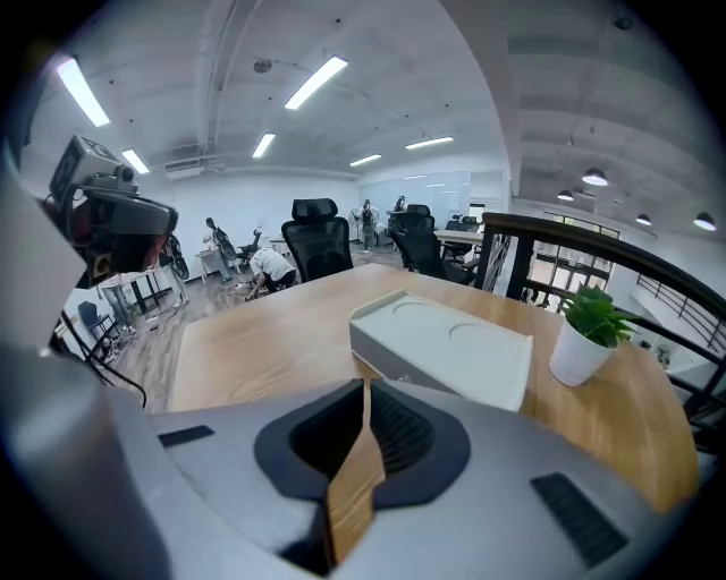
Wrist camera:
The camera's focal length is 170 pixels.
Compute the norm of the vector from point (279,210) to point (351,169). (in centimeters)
288.6
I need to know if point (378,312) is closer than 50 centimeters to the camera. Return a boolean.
True
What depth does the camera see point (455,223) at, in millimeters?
3678
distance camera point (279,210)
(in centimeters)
445.1
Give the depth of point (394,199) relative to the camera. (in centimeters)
488.6
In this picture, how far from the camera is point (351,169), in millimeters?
5178
